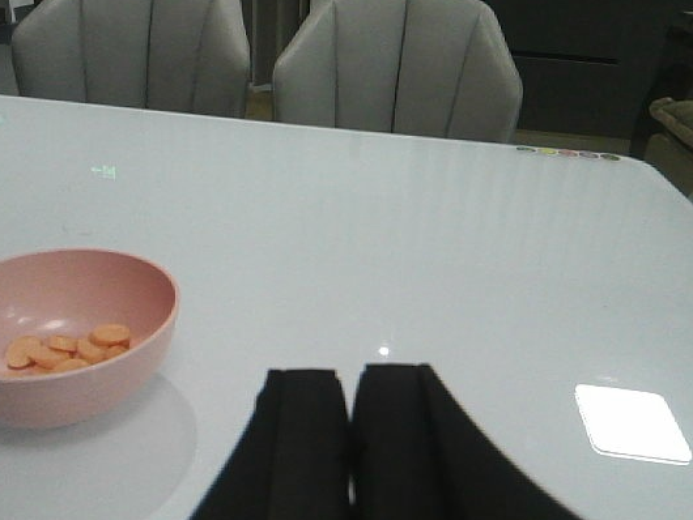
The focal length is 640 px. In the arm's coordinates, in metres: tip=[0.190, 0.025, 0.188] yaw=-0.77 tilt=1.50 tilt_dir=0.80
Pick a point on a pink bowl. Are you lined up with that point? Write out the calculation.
Pink bowl: pixel (64, 399)
Where the gripper would land, going straight down: (351, 416)
Gap right in the image: about -0.131 m
Gap up in the image: about 0.158 m
Image right, in the arm's axes = (cos(yaw), sin(yaw)) = (cos(-0.77), sin(-0.77)) = (0.718, -0.696)
Image up, in the arm's axes = (-sin(yaw), cos(yaw)) = (0.696, 0.718)
Move = gap right * image right + gap up * image up = -0.131 * (0.718, -0.696) + 0.158 * (0.696, 0.718) = (0.016, 0.205) m
Goal = tip + move = (0.190, 0.025) + (0.016, 0.205) = (0.206, 0.230) m
Distance to move = sqrt(0.016^2 + 0.205^2) = 0.206 m
Lined up (within 0.02 m)? 0.206 >= 0.02, so no
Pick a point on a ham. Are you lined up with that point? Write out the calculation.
Ham: pixel (72, 349)
Where the gripper would land, going straight down: (351, 416)
Gap right in the image: about -0.160 m
Gap up in the image: about 0.235 m
Image right, in the arm's axes = (cos(yaw), sin(yaw)) = (cos(-0.77), sin(-0.77)) = (0.718, -0.696)
Image up, in the arm's axes = (-sin(yaw), cos(yaw)) = (0.696, 0.718)
Move = gap right * image right + gap up * image up = -0.160 * (0.718, -0.696) + 0.235 * (0.696, 0.718) = (0.049, 0.280) m
Goal = tip + move = (0.190, 0.025) + (0.049, 0.280) = (0.239, 0.305) m
Distance to move = sqrt(0.049^2 + 0.280^2) = 0.284 m
Lined up (within 0.02 m)? 0.284 >= 0.02, so no
